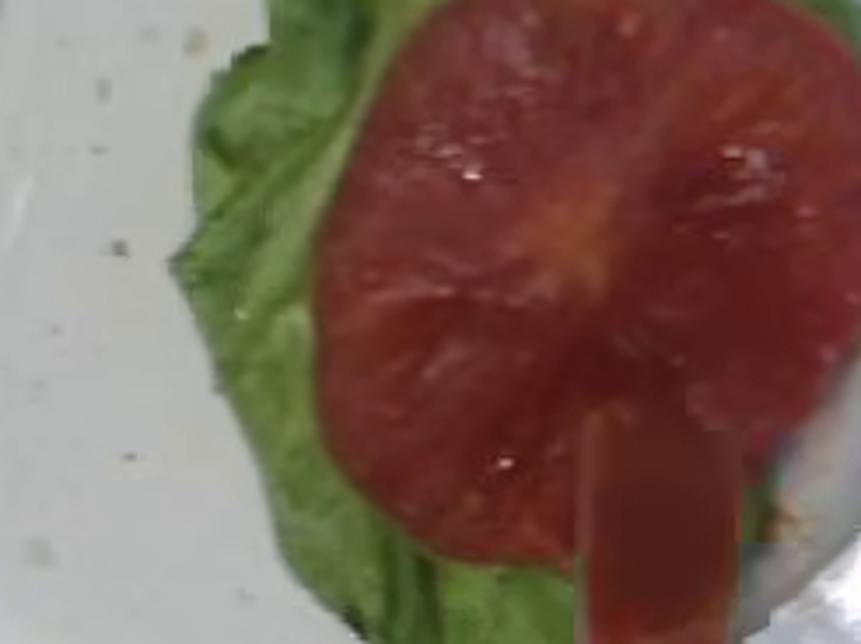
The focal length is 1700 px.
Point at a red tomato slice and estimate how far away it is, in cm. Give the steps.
Pixel: (624, 187)
Edge pixels: (362, 139), (821, 394)
Apparent size = √((821 − 362)² + (394 − 139)²) = 525 px
Physical size ≈ 6.2 cm
Depth = focal length × physical size ÷ apparent size = 1700 × 6.2 ÷ 525 = 20.1 cm
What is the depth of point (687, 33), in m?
0.189
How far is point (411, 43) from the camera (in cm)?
20.0
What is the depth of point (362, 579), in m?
0.231
